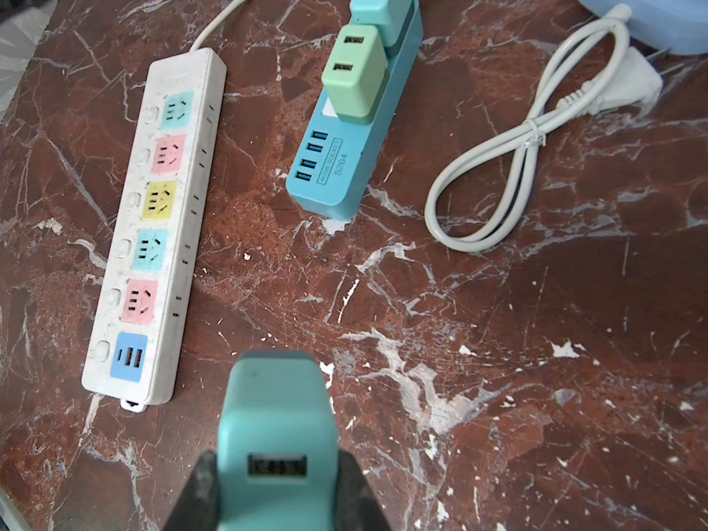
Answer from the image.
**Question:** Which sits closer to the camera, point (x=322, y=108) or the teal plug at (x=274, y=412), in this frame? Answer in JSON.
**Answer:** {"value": "teal plug at (x=274, y=412)"}

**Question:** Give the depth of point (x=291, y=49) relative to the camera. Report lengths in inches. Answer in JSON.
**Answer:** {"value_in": 13.8}

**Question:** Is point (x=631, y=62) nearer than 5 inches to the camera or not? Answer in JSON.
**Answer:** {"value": false}

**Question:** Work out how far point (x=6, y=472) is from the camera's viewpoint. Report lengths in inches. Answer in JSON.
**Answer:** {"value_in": 13.0}

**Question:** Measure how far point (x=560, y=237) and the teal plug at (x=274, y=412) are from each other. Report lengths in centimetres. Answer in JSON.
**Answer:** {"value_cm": 23.2}

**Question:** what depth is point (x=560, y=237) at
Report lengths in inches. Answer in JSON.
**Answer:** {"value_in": 10.5}

